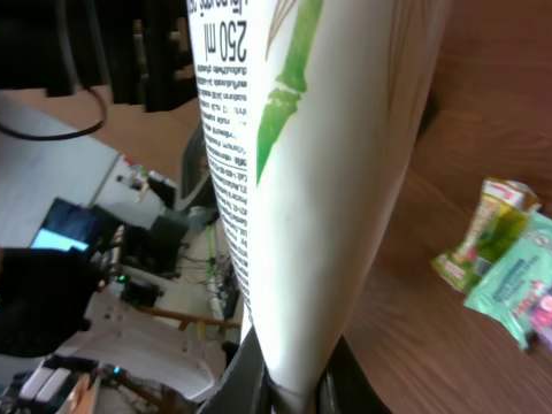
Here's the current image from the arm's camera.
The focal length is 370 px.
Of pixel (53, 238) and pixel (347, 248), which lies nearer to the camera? That would be pixel (347, 248).
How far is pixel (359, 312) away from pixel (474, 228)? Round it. It's about 9 inches.
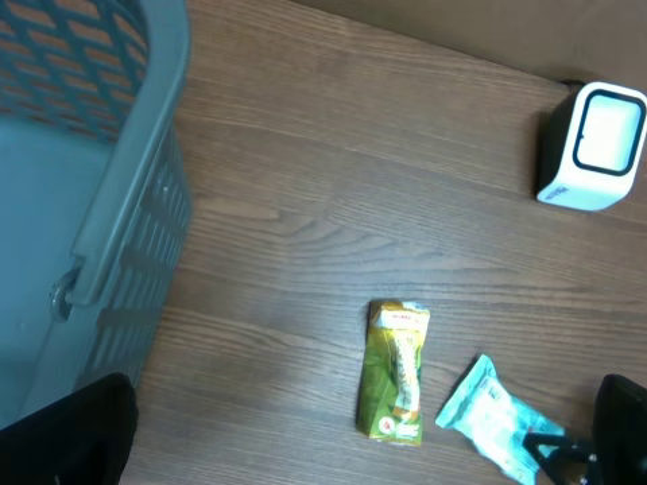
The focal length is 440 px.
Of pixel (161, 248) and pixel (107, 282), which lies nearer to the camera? That would be pixel (107, 282).
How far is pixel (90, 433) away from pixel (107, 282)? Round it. It's about 5 inches.
